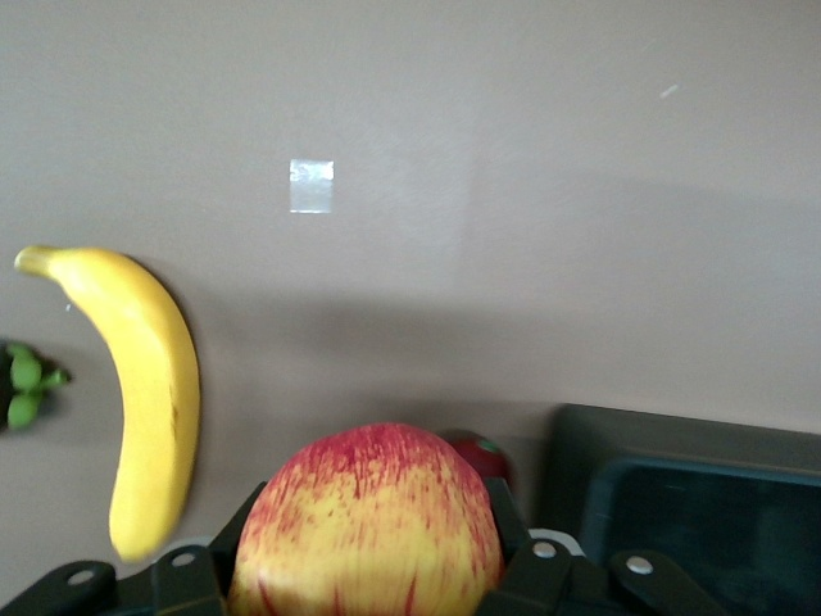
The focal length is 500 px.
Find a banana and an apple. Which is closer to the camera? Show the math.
Banana: at (135, 315), depth ≈ 26.3 cm
Apple: at (372, 525), depth ≈ 10.1 cm
Comparison: 10.1 < 26.3
Answer: apple
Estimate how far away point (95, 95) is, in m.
0.276
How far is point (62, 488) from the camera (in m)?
0.309
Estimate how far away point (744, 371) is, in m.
0.313
